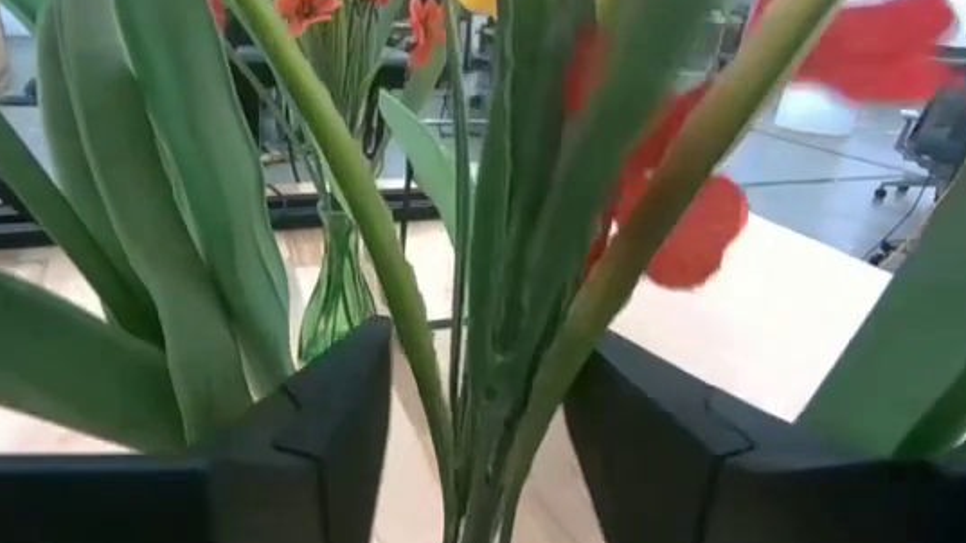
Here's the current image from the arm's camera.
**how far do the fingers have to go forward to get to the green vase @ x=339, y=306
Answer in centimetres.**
I'd say 29.4 centimetres.

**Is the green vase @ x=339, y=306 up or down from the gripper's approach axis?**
It's down.

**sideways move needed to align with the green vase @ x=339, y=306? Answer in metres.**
My estimate is 0.071 metres to the left.

